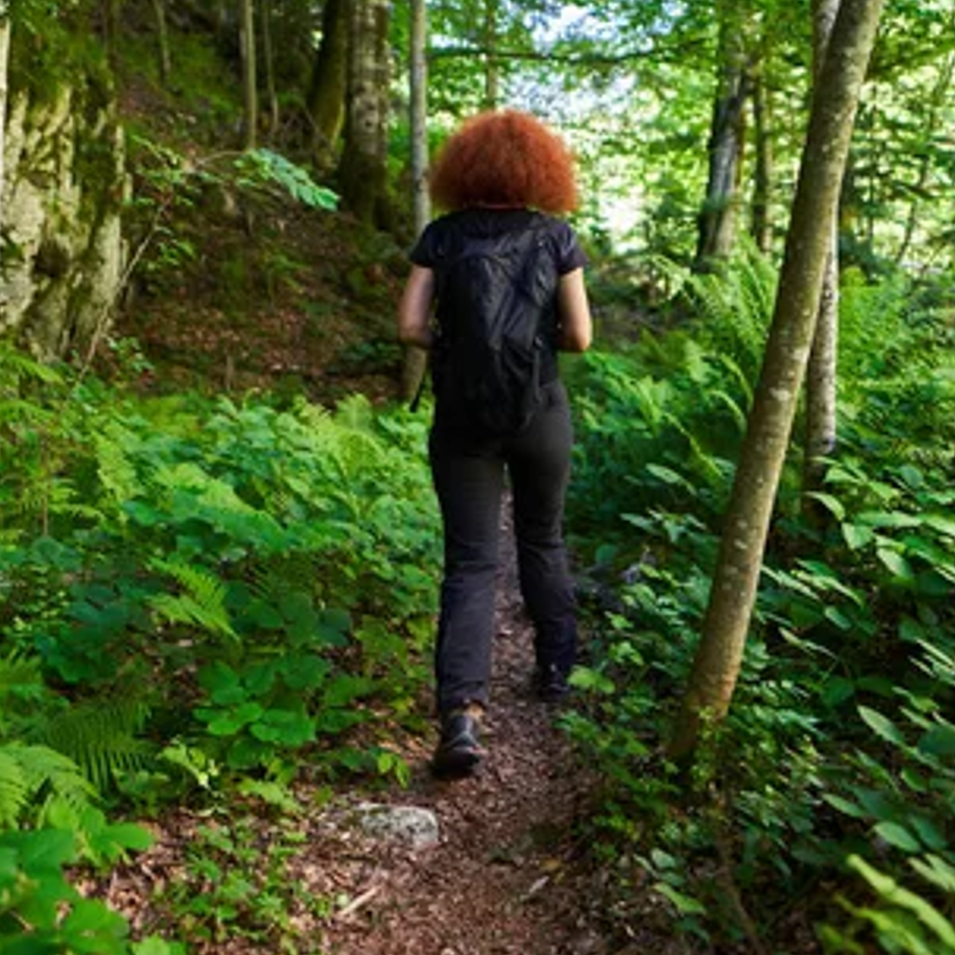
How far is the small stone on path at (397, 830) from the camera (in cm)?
303.7
